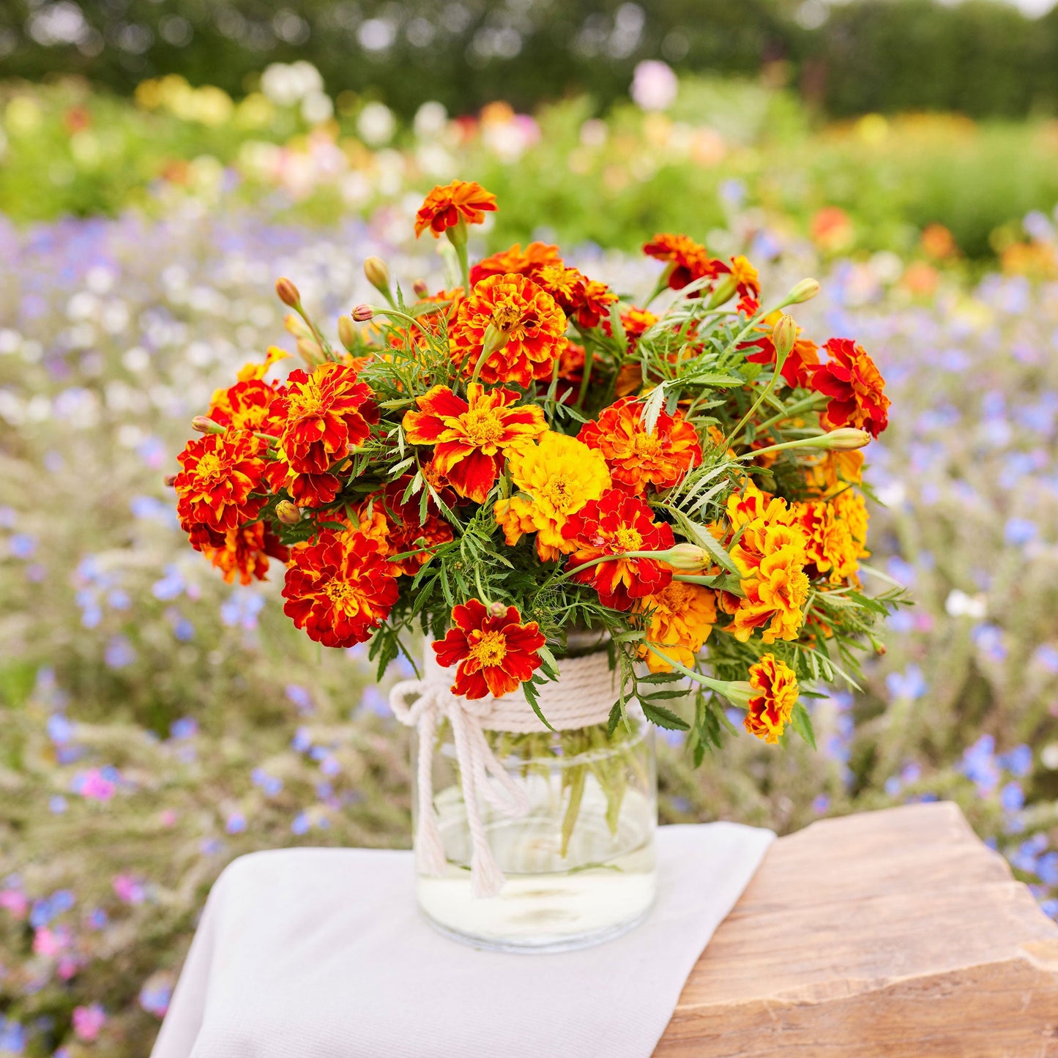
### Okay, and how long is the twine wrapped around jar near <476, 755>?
around 128 millimetres

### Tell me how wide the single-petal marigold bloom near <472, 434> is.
around 57 millimetres

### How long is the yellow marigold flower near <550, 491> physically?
around 50 millimetres

